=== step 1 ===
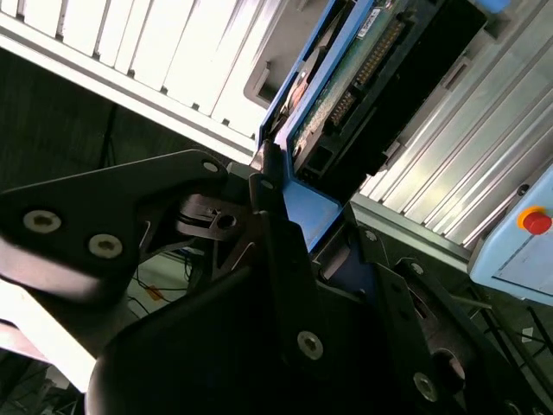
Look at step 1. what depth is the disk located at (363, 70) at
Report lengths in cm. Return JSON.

{"answer_cm": 11.7}

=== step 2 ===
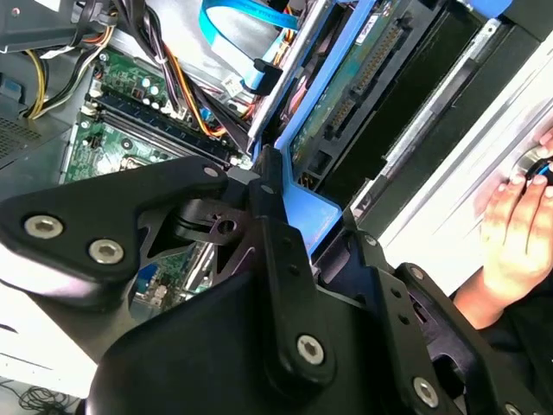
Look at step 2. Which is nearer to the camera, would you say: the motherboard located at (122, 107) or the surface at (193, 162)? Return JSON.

{"answer": "surface at (193, 162)"}

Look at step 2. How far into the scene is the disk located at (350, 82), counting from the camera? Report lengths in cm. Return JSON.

{"answer_cm": 13.2}

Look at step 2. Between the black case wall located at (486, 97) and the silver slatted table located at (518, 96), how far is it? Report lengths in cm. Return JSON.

{"answer_cm": 23.1}

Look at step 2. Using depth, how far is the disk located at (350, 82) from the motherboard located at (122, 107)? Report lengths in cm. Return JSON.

{"answer_cm": 26.3}

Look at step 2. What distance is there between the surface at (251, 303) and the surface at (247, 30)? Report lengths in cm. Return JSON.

{"answer_cm": 30.8}

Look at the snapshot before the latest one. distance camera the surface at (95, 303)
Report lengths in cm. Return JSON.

{"answer_cm": 6.7}

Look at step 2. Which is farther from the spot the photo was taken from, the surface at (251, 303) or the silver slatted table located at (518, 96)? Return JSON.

{"answer": "silver slatted table located at (518, 96)"}

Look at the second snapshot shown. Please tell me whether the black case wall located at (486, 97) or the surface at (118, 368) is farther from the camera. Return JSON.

{"answer": "black case wall located at (486, 97)"}

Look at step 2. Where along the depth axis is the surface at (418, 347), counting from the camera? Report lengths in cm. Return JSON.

{"answer_cm": 7.8}

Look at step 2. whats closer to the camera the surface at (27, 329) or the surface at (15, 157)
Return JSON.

{"answer": "surface at (27, 329)"}

